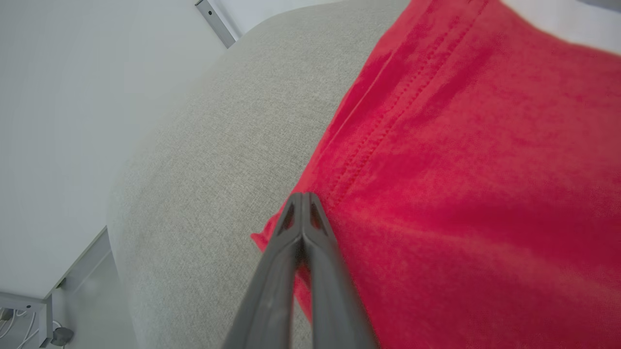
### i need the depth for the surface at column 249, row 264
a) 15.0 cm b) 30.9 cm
a)

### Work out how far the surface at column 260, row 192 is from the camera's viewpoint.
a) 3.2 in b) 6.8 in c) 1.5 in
b)

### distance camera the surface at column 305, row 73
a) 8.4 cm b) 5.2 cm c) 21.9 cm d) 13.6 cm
c)

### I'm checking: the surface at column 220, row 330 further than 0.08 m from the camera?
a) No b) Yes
b)

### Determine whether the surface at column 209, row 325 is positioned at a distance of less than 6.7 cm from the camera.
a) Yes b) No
b)

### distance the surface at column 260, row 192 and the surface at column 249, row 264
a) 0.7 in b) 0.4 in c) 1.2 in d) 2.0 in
d)

